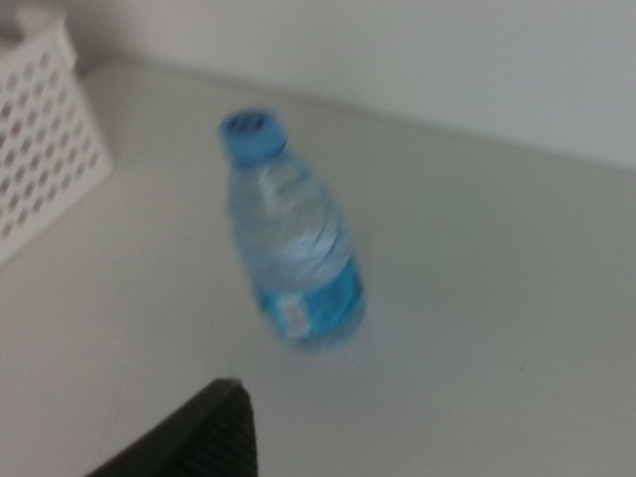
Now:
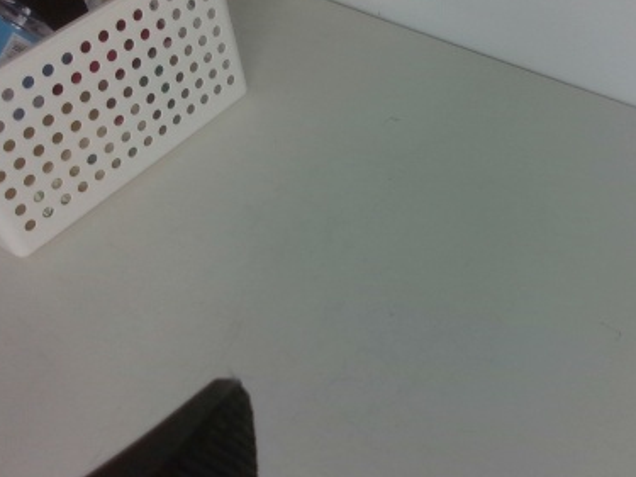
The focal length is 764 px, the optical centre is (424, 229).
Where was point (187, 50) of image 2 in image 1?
[40, 134]
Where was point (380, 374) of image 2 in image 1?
[270, 442]
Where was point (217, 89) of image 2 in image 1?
[80, 170]
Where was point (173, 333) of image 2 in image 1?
[43, 431]
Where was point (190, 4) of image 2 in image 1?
[38, 87]
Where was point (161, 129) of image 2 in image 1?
[22, 216]
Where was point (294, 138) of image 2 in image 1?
[167, 210]
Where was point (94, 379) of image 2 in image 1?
out of view
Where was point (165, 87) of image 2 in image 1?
[20, 173]
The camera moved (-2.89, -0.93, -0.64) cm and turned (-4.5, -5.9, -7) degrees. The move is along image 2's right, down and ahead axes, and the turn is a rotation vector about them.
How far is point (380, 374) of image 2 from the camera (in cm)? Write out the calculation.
Match in image 1: (270, 442)
Lens distortion: small
Without the rotation = (270, 442) rotated by (4.5, 5.9, 7) degrees = (332, 361)
Parallax in x = 332 - 380 = -48 px
Pixels from centre = 332 - 424 = -92 px
Depth = (focal length * move right - pixels from centre * move ahead) / parallax = (764 * (-2.89) - (-92) * (-0.64)) / (-48) = (-2207.96 - 58.88) / (-48) = -2266.84 / (-48) = 47.2 cm
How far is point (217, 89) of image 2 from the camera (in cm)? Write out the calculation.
Match in image 1: (80, 170)
Lens distortion: small
Without the rotation = (80, 170) rotated by (4.5, 5.9, 7) degrees = (180, 77)
Parallax in x = 180 - 217 = -37 px
Pixels from centre = 180 - 424 = -244 px
Depth = (focal length * move right - pixels from centre * move ahead) / parallax = (764 * (-2.89) - (-244) * (-0.64)) / (-37) = (-2207.96 - 156.16) / (-37) = -2364.12 / (-37) = 63.9 cm
